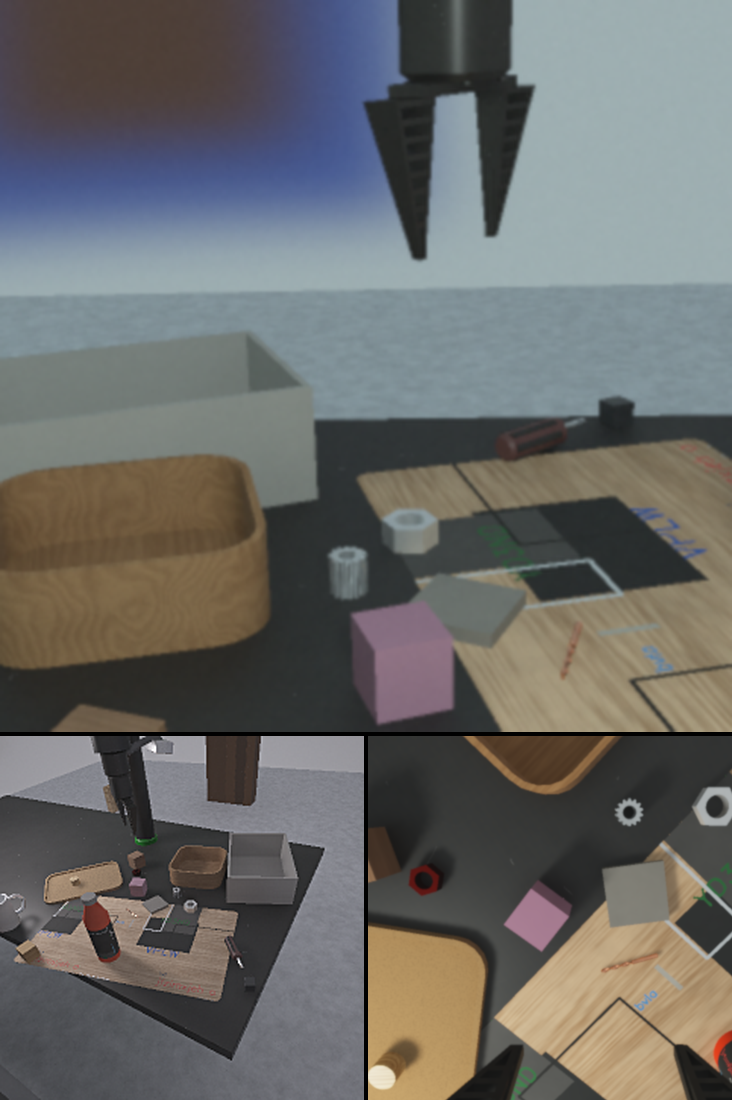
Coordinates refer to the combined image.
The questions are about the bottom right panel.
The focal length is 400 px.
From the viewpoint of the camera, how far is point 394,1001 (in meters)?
0.433

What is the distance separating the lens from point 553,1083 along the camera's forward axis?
443mm

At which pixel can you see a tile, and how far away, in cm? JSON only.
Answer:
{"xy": [636, 893], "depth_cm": 36.7}

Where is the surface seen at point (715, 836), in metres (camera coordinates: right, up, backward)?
(0.153, 0.075, -0.353)

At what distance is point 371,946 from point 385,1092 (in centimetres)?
16.3

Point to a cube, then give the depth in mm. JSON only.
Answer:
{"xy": [539, 915], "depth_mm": 351}

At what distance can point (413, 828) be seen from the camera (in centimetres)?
38.5

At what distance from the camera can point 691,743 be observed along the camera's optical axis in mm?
334

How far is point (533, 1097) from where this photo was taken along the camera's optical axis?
0.450 m

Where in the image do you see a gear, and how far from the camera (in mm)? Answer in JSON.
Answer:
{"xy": [636, 815], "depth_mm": 334}

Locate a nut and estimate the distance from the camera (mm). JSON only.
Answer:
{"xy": [727, 806], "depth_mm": 333}

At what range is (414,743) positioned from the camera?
36.4cm

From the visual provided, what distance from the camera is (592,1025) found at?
0.419 metres

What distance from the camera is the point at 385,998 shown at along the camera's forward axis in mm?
433

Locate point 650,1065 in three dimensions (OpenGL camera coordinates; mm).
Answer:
(107, -156, -424)
